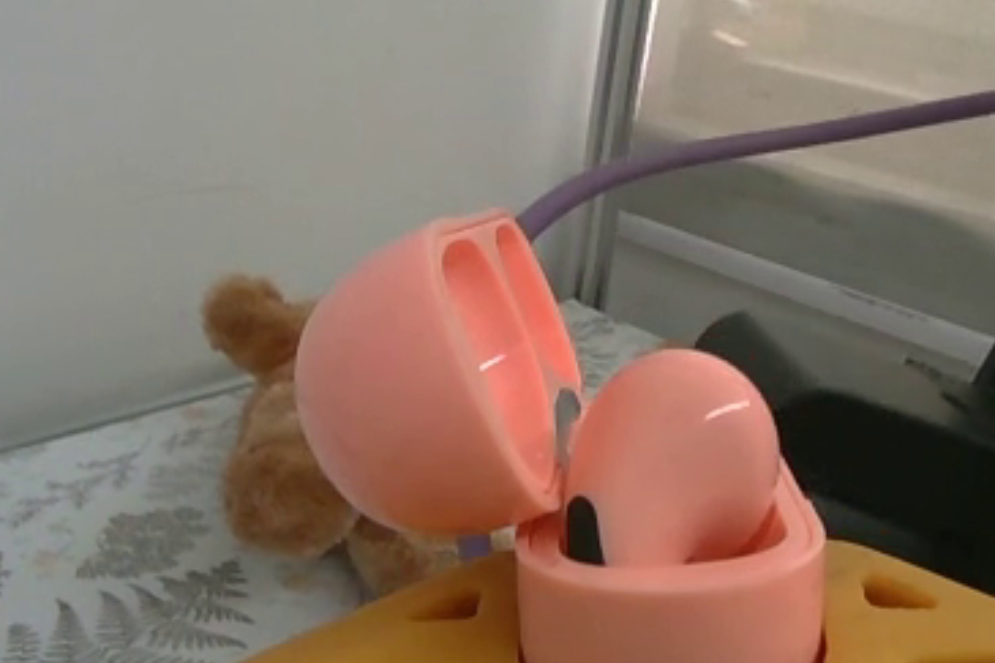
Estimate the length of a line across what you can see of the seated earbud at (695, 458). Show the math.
Physical size: about 1.4 cm
Endpoints: (568, 458), (778, 458)
Apparent size = 778 - 568 = 210 px
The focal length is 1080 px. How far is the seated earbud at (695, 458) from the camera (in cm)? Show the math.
Distance = focal length * physical size / apparent size = 1080 * 1.4 / 210 = 7.2 cm
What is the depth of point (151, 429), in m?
0.67
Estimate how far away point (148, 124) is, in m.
0.70
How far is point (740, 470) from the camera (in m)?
0.07
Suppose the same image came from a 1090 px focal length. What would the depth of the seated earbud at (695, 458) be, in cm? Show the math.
Distance = focal length * physical size / apparent size = 1090 * 1.4 / 210 = 7.3 cm
